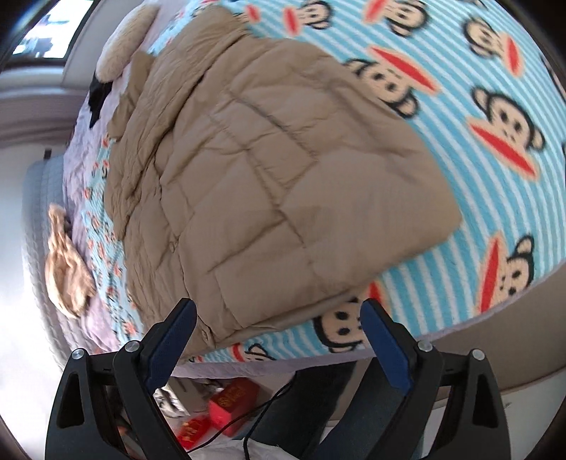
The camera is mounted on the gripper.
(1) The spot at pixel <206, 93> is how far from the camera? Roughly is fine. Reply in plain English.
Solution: The camera depth at the spot at pixel <206, 93> is 21 centimeters.
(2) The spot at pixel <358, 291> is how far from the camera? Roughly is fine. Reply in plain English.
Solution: The camera depth at the spot at pixel <358, 291> is 14 centimeters.
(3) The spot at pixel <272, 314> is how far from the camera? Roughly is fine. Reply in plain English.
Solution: The camera depth at the spot at pixel <272, 314> is 18 centimeters.
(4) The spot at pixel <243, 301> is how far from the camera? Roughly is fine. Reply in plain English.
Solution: The camera depth at the spot at pixel <243, 301> is 19 centimeters.
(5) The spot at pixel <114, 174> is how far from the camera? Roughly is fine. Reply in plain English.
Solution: The camera depth at the spot at pixel <114, 174> is 39 centimeters.
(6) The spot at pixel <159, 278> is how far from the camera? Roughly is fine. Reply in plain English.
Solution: The camera depth at the spot at pixel <159, 278> is 30 centimeters.
